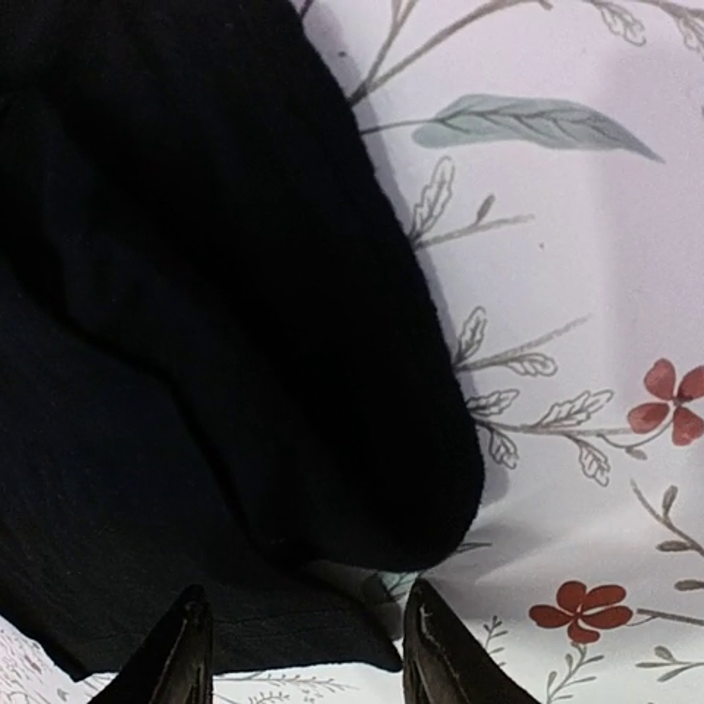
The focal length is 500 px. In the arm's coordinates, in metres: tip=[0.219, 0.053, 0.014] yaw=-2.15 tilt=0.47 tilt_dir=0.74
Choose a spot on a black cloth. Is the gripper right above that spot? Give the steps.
Black cloth: at (140, 360)
Where the gripper would land: (319, 586)
Offset right in the picture ~ -0.036 m
Offset up in the picture ~ 0.047 m
Picture right, in the arm's axes = (cos(yaw), sin(yaw)) = (cos(-2.15), sin(-2.15)) = (-0.547, -0.837)
Picture up, in the arm's axes = (-sin(yaw), cos(yaw)) = (0.837, -0.547)
Move = offset right * picture right + offset up * picture up = -0.036 * (-0.547, -0.837) + 0.047 * (0.837, -0.547) = (0.059, 0.004) m
Target = tip + move = (0.219, 0.053) + (0.059, 0.004) = (0.278, 0.057) m
Length of the move = sqrt(0.059**2 + 0.004**2) = 0.059 m
Lined up (within 0.02 m)? 0.059 >= 0.02, so no
